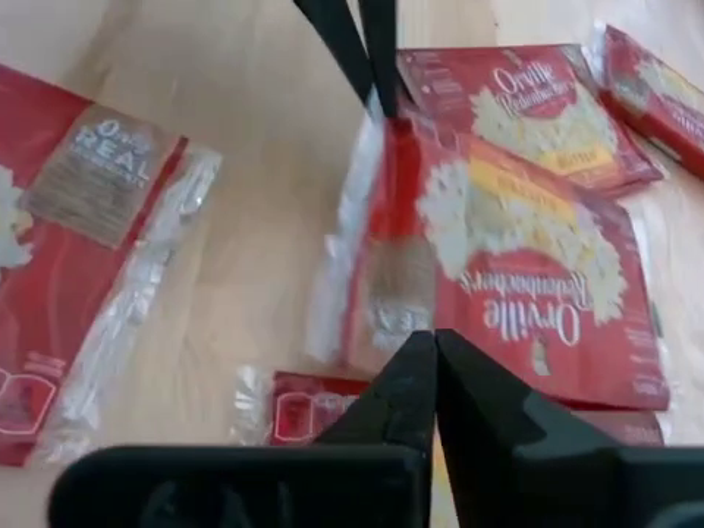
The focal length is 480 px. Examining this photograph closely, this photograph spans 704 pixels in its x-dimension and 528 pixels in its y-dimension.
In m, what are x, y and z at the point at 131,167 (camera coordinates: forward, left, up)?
(0.159, 0.071, 0.031)

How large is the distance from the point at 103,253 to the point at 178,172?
39 millimetres

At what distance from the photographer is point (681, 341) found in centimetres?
23.2

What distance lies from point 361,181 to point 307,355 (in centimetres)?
6.4

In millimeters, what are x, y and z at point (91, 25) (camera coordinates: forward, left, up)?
(190, 100, 92)

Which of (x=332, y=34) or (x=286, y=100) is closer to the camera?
(x=332, y=34)

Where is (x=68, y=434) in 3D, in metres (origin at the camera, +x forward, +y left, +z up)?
(0.129, 0.074, -0.045)

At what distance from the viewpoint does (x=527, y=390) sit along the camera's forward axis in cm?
7.2

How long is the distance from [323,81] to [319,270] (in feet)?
0.32

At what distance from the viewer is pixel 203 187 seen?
173 mm

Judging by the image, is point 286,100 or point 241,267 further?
point 286,100

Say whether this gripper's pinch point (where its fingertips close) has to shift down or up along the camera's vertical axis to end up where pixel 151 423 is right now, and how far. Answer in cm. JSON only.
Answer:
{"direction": "down", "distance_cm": 2.5}

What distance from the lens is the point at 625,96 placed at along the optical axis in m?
0.29

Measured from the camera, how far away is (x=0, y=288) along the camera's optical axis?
12.9 centimetres

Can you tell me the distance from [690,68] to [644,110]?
0.513 ft

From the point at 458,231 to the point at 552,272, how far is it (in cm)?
4.6

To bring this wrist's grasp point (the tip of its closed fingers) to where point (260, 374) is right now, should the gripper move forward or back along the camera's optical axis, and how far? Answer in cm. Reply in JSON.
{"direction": "forward", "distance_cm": 4.4}

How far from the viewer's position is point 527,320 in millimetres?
176

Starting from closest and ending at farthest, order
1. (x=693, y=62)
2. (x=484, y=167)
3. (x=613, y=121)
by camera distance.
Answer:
(x=484, y=167) < (x=613, y=121) < (x=693, y=62)

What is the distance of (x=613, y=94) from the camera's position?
11.50 inches

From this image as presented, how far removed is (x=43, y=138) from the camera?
0.487ft

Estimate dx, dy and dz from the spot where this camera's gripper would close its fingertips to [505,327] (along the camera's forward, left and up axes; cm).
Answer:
(6.3, -3.8, -0.4)

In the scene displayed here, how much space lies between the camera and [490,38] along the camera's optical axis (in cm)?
29.0

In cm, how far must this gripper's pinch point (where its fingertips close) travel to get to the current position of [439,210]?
7.9

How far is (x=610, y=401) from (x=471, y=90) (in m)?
0.16

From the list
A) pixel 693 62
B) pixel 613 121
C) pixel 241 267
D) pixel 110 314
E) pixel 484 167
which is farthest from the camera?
pixel 693 62
